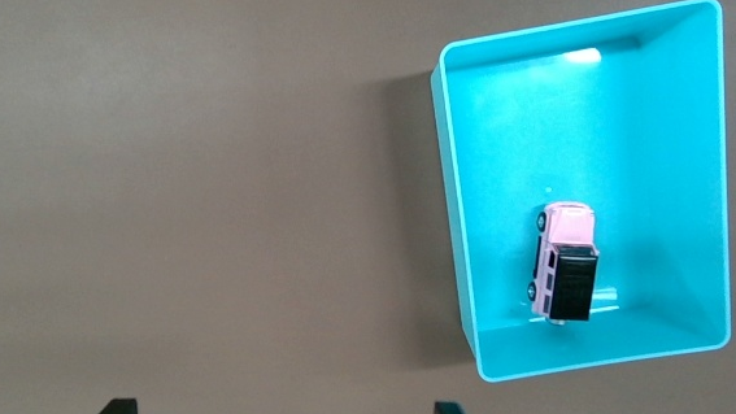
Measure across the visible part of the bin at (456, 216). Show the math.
Real span ~ 31.6 cm
Opposite edges: (572, 22), (617, 362)
Span in pixels = sqrt((617 - 572)**2 + (362 - 22)**2) = 343 px
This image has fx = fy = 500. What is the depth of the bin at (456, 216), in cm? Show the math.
Depth = focal length * real span / span in pixels = 500 * 31.6 / 343 = 46.1 cm
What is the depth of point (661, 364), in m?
0.573
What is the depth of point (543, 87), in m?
0.531
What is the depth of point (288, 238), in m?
0.564
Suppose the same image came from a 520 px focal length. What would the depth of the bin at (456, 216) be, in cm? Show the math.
Depth = focal length * real span / span in pixels = 520 * 31.6 / 343 = 47.9 cm
